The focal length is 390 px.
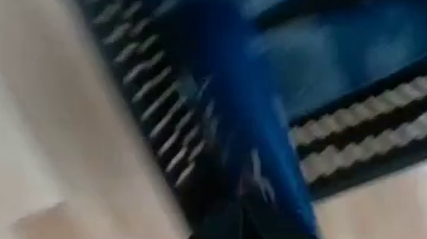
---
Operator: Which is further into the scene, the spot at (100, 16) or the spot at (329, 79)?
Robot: spot at (329, 79)
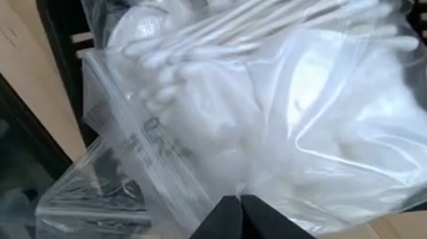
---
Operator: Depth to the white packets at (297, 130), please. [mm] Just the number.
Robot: 114
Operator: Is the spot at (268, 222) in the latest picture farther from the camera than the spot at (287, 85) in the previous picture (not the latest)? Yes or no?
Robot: No.
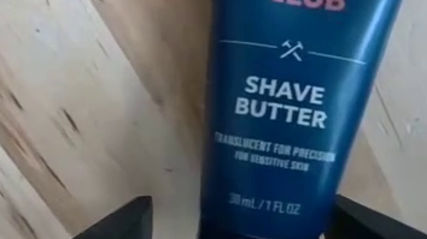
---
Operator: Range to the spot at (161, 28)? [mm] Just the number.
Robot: 99
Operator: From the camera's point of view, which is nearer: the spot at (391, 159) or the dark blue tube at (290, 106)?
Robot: dark blue tube at (290, 106)
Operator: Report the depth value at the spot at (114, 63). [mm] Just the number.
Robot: 101
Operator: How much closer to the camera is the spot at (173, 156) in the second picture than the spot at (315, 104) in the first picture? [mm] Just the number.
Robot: 34
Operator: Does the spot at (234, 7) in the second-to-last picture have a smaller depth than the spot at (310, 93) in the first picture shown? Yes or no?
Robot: Yes.
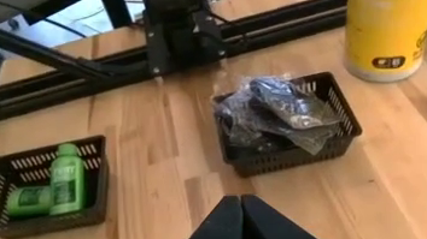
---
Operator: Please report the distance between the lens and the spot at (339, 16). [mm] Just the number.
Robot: 651
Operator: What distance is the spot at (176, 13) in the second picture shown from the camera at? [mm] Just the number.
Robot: 132
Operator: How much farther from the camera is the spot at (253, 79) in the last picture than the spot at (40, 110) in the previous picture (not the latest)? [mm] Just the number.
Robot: 373
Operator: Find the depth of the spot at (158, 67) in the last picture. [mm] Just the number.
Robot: 624
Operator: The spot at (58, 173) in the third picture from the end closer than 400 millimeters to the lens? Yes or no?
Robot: Yes.
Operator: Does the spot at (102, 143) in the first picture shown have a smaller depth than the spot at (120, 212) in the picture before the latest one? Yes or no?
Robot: No.
